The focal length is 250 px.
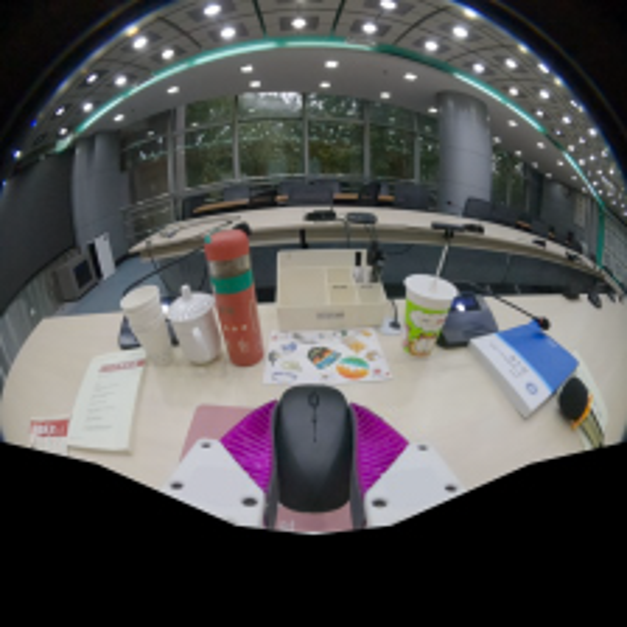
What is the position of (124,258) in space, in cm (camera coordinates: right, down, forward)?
(-383.4, -108.9, 374.1)

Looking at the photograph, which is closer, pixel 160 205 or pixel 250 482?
pixel 250 482

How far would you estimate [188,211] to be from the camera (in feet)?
12.140

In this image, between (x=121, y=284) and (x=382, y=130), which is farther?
(x=382, y=130)

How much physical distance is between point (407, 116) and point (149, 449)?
6339 mm

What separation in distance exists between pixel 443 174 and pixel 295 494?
4.543 meters

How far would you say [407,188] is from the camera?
103.22 inches

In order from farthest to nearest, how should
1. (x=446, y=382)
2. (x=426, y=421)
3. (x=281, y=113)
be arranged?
1. (x=281, y=113)
2. (x=446, y=382)
3. (x=426, y=421)

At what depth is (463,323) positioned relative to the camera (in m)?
0.447

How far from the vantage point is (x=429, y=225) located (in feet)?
4.908

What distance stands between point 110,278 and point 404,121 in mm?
6634

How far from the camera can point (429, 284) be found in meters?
0.371

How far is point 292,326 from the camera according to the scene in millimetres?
490

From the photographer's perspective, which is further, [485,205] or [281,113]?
[281,113]

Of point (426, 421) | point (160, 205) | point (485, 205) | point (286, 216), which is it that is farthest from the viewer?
point (160, 205)

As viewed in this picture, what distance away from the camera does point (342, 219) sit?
4.823ft

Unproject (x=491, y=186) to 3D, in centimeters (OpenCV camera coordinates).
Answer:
(293.0, -209.1, 279.0)

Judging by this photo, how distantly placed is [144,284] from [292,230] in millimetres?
2279

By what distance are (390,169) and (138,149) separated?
5524mm

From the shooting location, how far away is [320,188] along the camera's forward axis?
7.313ft

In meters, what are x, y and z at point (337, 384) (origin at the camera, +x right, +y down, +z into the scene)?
(0.037, 0.113, 0.373)

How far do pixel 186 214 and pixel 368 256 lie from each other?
4.361 m

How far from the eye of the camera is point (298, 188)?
224.7cm
